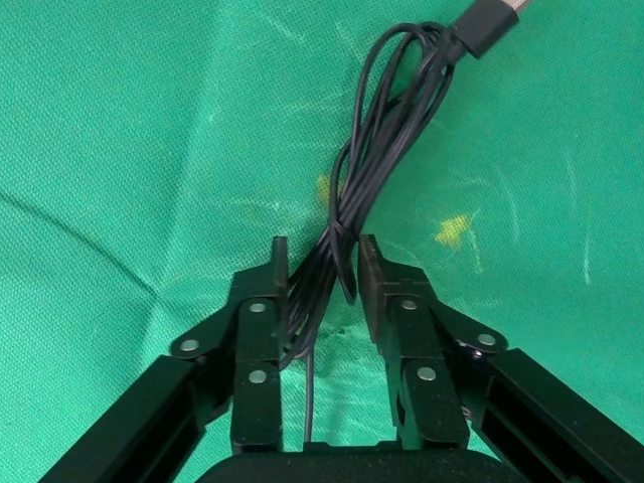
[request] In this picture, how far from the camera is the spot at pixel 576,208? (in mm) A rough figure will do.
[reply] 195
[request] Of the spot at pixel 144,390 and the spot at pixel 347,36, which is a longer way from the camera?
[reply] spot at pixel 347,36
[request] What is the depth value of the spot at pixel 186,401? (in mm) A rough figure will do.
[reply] 85
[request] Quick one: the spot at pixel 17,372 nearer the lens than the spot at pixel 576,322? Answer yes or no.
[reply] yes
